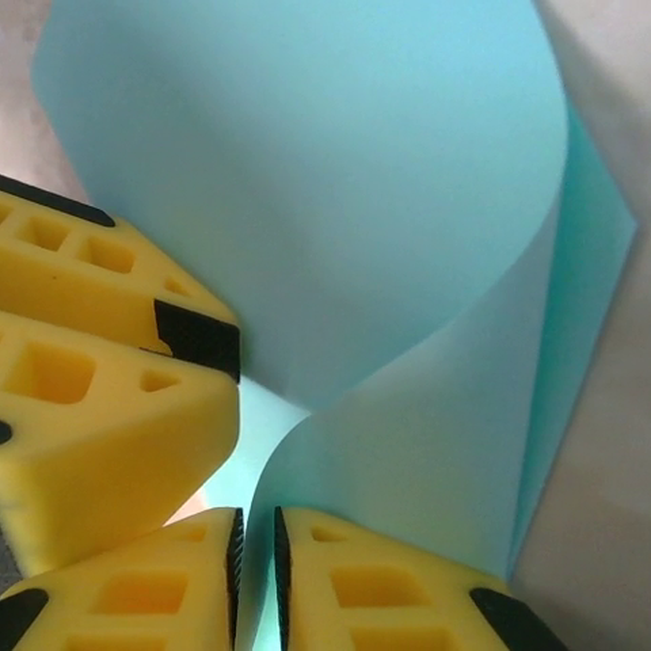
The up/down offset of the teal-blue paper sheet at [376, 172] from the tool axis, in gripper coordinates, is 60 mm up.
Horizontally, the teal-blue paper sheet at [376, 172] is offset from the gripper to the right.
